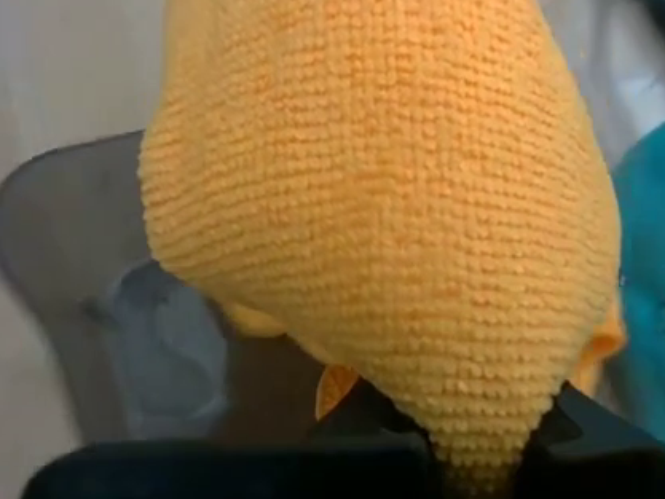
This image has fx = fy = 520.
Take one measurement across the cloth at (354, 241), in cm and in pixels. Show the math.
True size ~ 7.8 cm
Edge pixels: (149, 241), (617, 241)
Apparent size = 617 - 149 = 468 px
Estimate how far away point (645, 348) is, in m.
0.226
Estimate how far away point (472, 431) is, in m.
0.064
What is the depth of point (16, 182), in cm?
20.2
